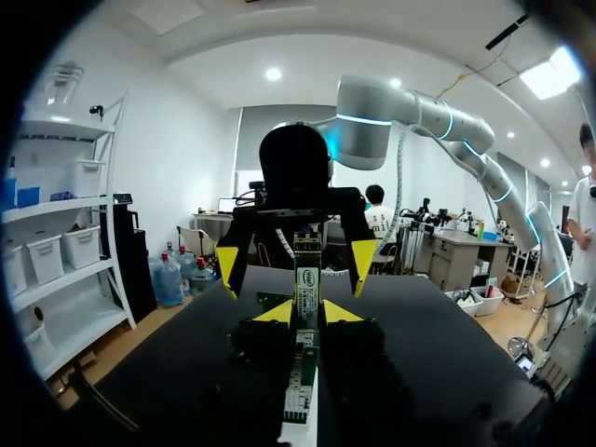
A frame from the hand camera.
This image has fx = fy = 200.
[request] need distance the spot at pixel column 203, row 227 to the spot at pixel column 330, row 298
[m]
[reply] 2.81 metres
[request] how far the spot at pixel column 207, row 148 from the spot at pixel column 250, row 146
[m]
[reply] 0.76 metres
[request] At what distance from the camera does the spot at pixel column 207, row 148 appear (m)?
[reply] 2.55 metres
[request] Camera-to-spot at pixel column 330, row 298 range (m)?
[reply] 0.48 metres
